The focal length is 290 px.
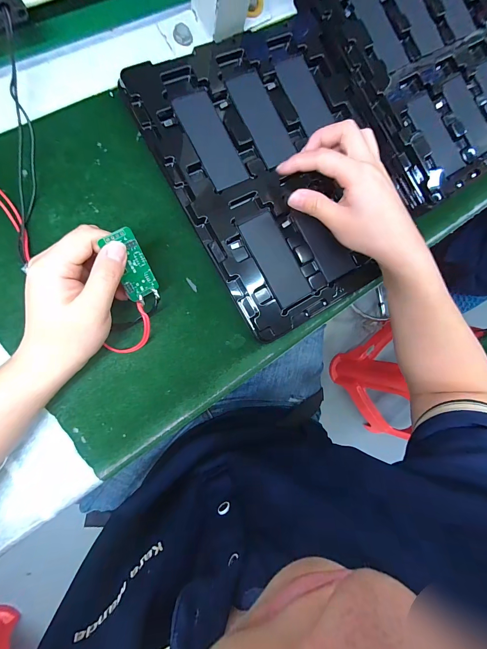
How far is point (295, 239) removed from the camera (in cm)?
29.8

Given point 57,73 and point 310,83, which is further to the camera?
point 310,83

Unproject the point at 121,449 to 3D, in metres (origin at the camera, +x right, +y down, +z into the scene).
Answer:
(-0.110, 0.112, 0.256)

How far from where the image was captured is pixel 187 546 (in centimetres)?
22.4

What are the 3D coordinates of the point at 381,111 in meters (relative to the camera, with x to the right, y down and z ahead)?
(0.147, -0.228, 0.304)

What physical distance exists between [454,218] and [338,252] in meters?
0.176

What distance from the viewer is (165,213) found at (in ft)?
0.901

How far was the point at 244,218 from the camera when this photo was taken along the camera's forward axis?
0.913 ft

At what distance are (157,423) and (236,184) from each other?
0.240 meters

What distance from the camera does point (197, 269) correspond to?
11.00 inches

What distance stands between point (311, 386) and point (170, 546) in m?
0.366

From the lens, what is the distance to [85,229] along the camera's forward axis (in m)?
0.194

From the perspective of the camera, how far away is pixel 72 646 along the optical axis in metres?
0.188

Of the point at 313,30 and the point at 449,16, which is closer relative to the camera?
the point at 313,30

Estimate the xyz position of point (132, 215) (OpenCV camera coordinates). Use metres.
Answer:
(-0.104, -0.102, 0.267)

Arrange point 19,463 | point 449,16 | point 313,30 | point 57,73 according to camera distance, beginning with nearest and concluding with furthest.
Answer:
point 19,463
point 57,73
point 313,30
point 449,16

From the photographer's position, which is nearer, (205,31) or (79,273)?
(79,273)

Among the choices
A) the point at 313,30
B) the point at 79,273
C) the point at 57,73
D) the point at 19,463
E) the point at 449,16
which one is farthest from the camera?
the point at 449,16

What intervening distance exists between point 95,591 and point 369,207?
0.372m

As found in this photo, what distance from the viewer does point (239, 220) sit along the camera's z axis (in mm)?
276

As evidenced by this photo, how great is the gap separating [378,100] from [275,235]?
7.41 inches

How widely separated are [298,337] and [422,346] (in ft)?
0.434

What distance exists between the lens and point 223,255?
27.0 centimetres
